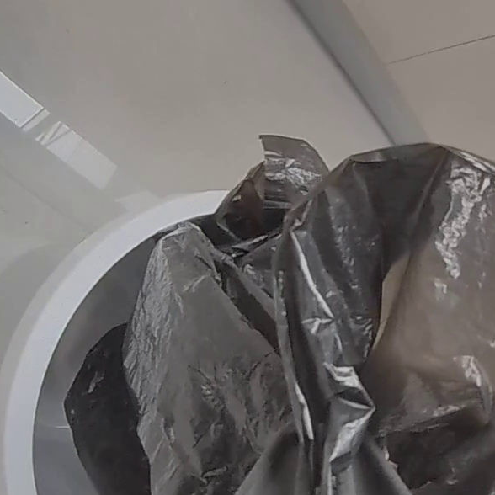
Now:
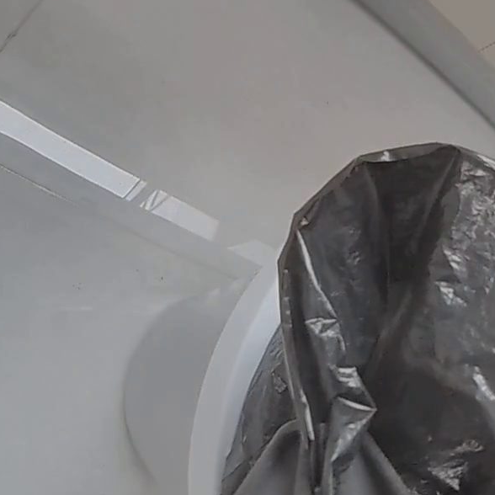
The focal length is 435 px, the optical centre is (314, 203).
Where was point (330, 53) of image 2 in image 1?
[241, 34]
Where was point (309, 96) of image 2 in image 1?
[209, 72]
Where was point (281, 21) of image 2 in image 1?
out of view
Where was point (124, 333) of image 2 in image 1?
out of view
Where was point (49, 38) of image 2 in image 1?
out of view
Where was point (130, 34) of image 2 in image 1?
out of view
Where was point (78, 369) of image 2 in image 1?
out of view
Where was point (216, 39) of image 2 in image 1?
out of view
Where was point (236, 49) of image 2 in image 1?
[148, 12]
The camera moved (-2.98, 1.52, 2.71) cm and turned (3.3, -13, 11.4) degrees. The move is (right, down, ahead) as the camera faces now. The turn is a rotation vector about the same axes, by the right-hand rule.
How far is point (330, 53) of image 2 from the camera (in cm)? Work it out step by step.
Same point in image 1: (241, 34)
Lens distortion: too large to triangulate
Depth ≈ 56.3 cm
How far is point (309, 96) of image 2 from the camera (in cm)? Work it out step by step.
Same point in image 1: (209, 72)
Lens distortion: too large to triangulate
Depth ≈ 52.0 cm
